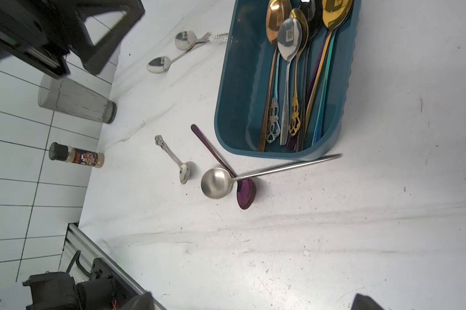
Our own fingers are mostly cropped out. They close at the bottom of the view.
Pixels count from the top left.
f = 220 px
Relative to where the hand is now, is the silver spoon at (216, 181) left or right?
Left.
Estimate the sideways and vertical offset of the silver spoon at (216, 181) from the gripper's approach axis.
0.06 metres left, 0.06 metres down.
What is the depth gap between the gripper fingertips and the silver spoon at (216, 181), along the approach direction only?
About 0.25 metres.
